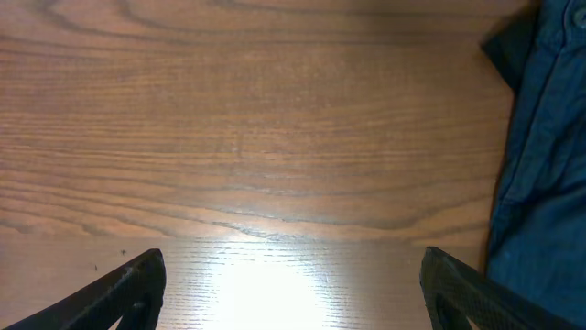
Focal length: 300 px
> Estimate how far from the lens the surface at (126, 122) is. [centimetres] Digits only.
31.7
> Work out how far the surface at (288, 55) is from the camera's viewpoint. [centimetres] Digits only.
29.5
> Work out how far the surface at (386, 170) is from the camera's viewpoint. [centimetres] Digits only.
28.9
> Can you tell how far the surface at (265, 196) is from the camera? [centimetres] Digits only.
30.3
